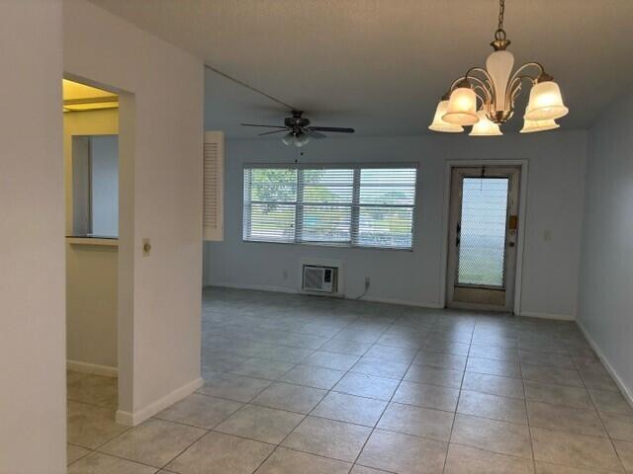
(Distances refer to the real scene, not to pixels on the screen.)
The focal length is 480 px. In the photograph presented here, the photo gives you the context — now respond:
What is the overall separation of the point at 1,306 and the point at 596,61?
11.6 ft

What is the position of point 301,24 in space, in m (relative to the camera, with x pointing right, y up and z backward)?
(-0.08, 1.15, -2.56)

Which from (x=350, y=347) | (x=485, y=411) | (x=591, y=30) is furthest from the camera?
(x=350, y=347)

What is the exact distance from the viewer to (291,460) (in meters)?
2.50

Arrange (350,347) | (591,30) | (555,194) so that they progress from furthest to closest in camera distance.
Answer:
(555,194)
(350,347)
(591,30)

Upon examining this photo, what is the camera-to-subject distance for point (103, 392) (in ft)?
11.0

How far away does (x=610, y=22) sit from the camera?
2.45 meters

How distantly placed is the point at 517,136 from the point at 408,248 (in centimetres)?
196

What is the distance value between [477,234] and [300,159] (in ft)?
8.80

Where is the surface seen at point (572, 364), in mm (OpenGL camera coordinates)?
(2229, -1116, -4148)

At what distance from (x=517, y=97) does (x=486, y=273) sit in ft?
9.31

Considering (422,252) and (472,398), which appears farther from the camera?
(422,252)

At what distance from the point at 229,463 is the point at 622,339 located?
3039 millimetres

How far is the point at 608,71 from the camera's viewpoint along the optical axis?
3.30 m

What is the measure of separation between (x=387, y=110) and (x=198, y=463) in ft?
11.8

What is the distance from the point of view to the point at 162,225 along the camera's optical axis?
298cm

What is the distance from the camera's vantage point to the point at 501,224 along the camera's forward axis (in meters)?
6.13

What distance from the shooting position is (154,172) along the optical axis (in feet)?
9.46

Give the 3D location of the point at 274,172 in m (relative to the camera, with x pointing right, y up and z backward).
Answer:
(-0.63, 0.97, -7.16)

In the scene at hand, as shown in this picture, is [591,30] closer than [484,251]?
Yes

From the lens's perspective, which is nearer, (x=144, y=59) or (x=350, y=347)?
(x=144, y=59)

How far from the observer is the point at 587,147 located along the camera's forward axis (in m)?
5.63

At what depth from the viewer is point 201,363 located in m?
3.92
